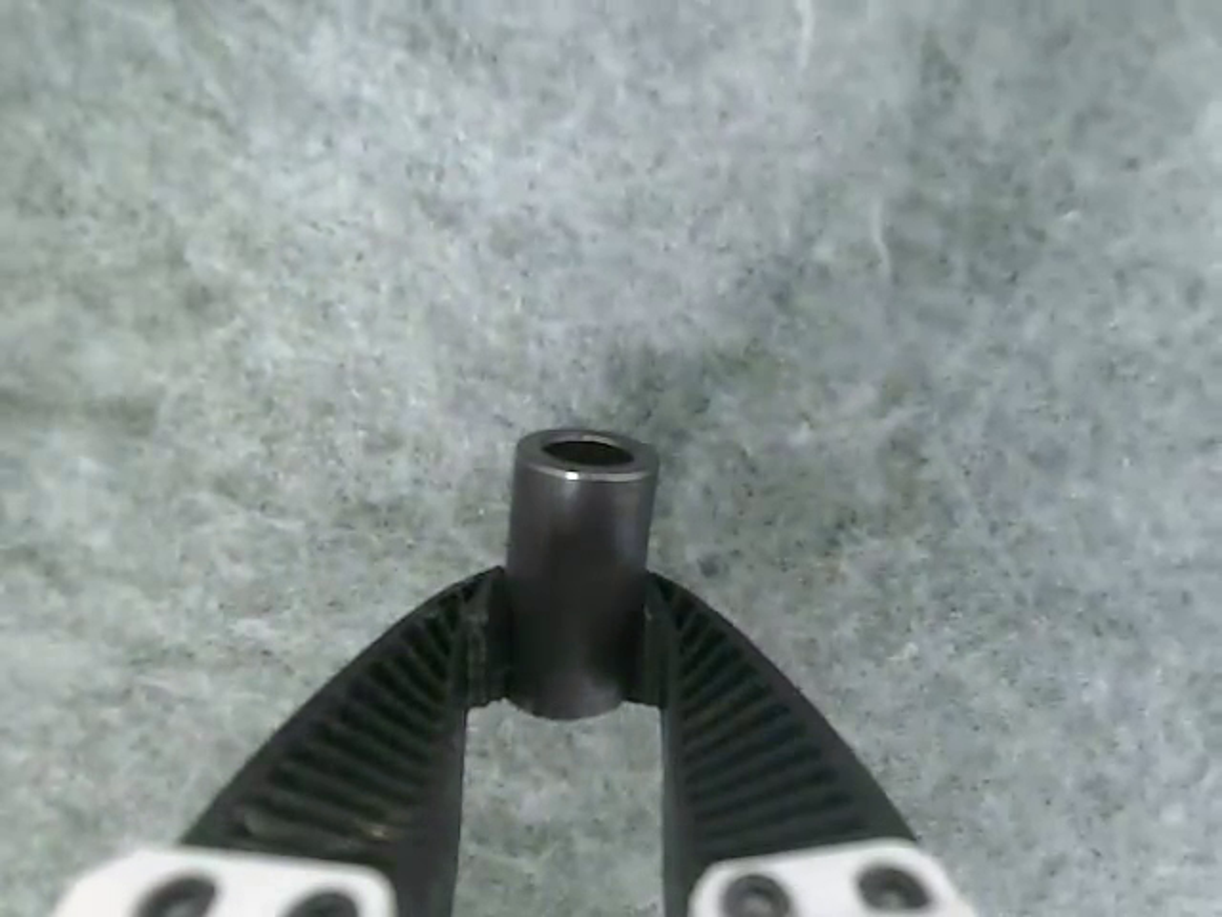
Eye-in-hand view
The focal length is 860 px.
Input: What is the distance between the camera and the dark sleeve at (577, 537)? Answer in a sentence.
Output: The dark sleeve at (577, 537) has a depth from the camera of 0.111 m.
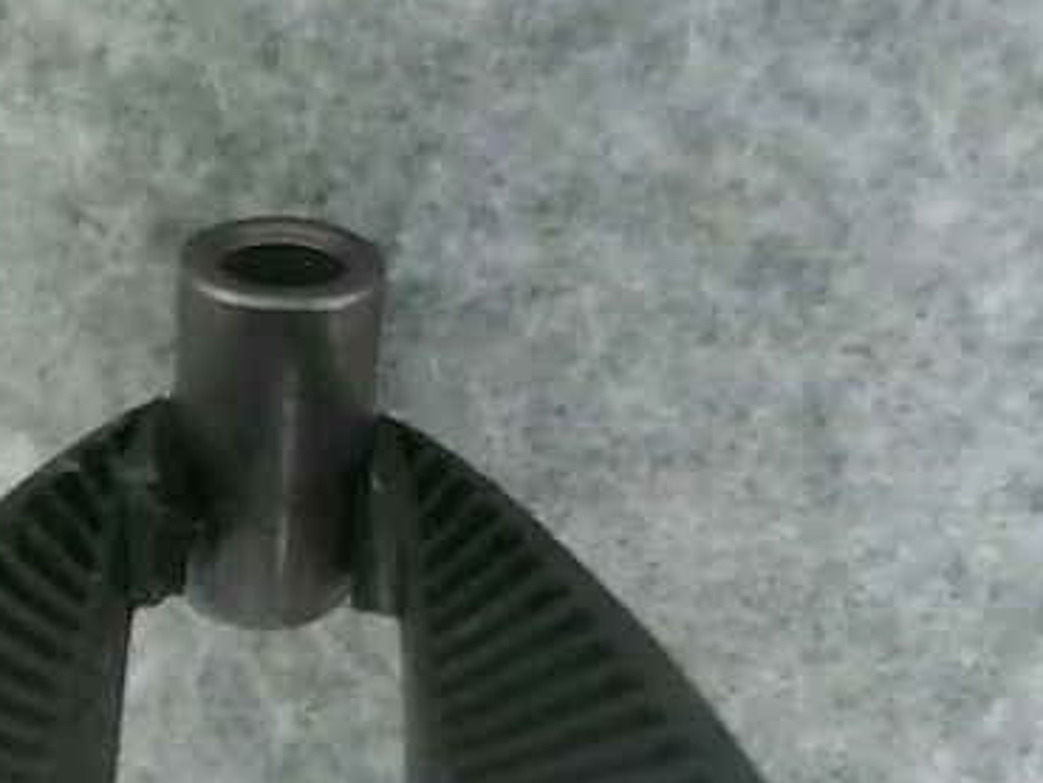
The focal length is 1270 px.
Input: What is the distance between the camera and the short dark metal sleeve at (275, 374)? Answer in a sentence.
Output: The short dark metal sleeve at (275, 374) has a depth from the camera of 0.112 m.
